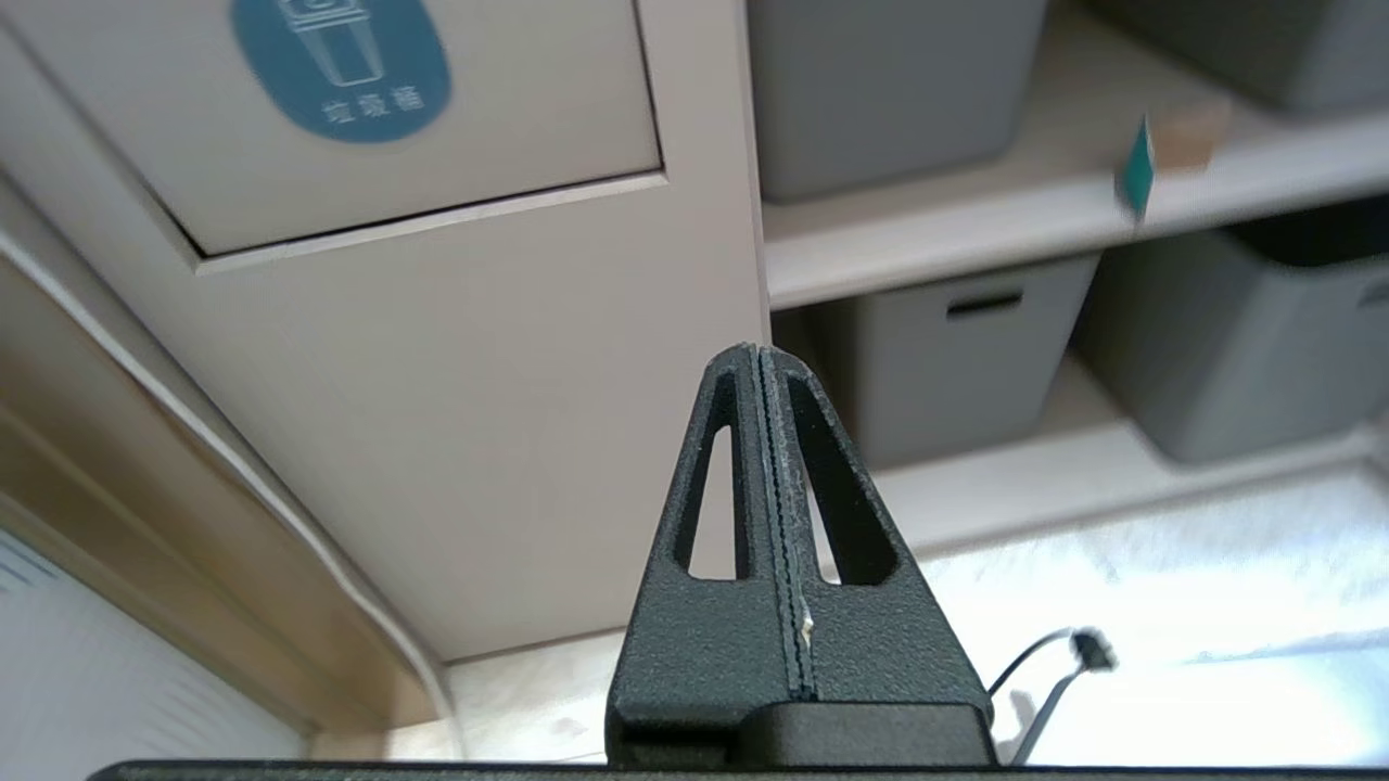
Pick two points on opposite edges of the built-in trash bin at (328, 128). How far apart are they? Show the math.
True span ≈ 30.0 cm
Edge pixels: (101, 128), (654, 128)
Span in pixels = 654 - 101 = 553 px
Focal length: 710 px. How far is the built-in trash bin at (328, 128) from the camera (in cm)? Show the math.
Depth = focal length · true span / span in pixels = 710 · 30.0 / 553 = 38.5 cm
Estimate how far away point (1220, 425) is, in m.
0.769
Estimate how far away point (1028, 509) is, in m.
0.828
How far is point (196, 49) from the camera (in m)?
0.354
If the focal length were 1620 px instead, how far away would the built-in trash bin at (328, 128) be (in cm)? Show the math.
Depth = focal length · true span / span in pixels = 1620 · 30.0 / 553 = 87.9 cm
